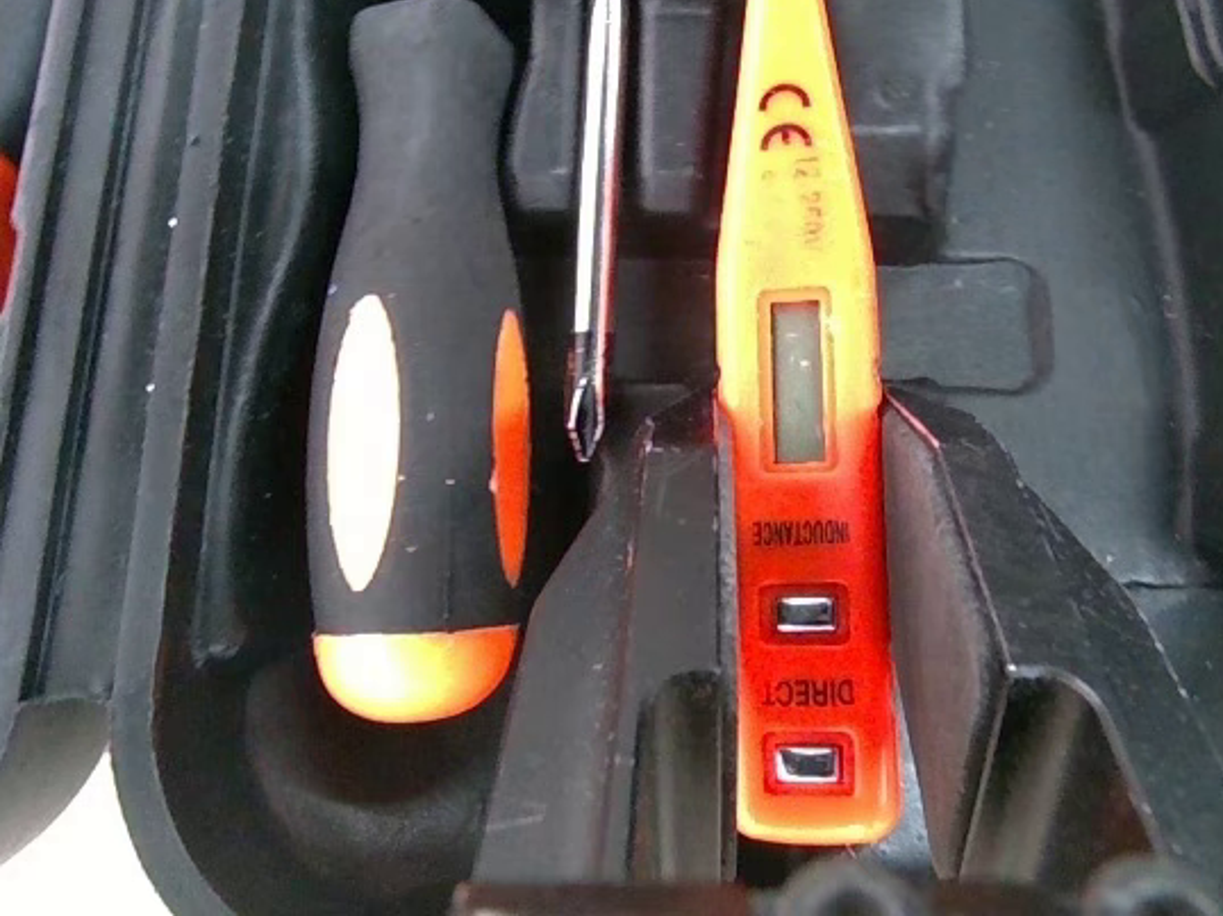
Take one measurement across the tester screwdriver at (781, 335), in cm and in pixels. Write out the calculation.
Real span ≈ 1.6 cm
Endpoints: (718, 339), (877, 331)
Span in pixels = √((877 − 718)² + (339 − 331)²) = 159 px
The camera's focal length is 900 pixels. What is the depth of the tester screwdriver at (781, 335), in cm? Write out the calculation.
Depth = focal length × real span / span in pixels = 900 × 1.6 / 159 = 9.1 cm
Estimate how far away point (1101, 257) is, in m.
0.125
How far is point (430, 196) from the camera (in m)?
0.101
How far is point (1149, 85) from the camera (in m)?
0.127
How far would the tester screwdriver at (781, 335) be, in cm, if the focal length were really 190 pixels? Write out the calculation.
Depth = focal length × real span / span in pixels = 190 × 1.6 / 159 = 1.9 cm
